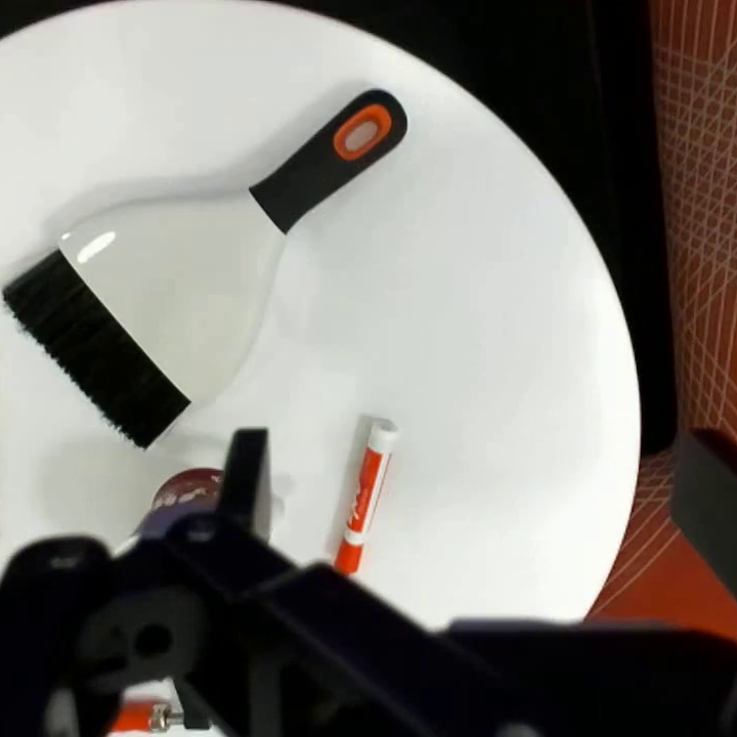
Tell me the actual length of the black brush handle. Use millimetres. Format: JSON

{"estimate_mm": 102}

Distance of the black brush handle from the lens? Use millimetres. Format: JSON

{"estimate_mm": 442}

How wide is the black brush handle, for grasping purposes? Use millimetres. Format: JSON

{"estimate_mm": 34}

